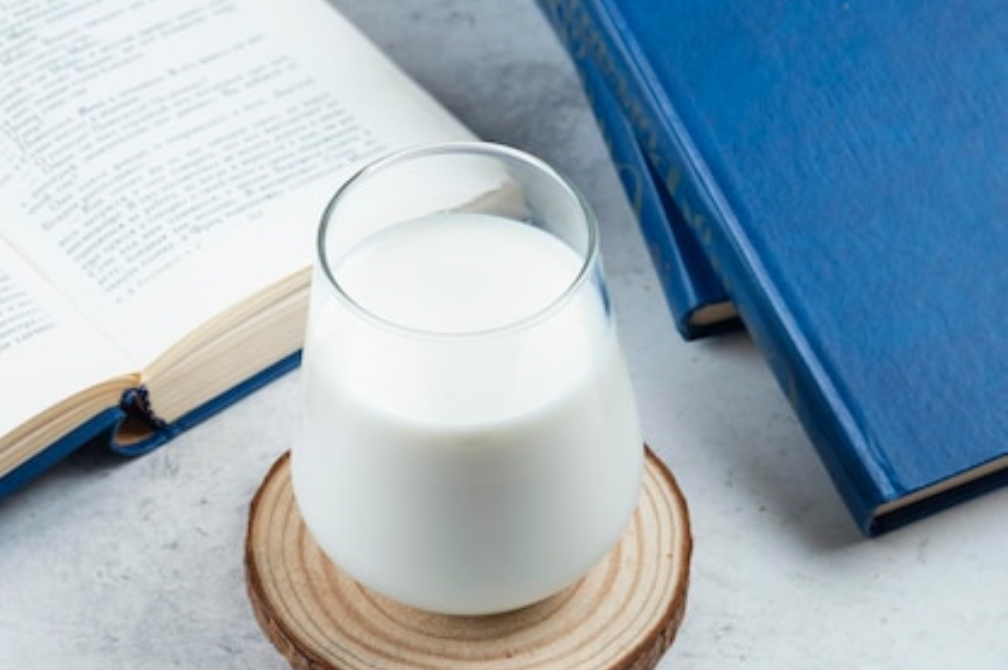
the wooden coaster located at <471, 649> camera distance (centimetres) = 86
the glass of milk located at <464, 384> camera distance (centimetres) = 81
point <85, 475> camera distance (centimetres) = 94
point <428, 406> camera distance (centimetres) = 81
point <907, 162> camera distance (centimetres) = 92
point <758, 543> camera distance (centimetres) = 90
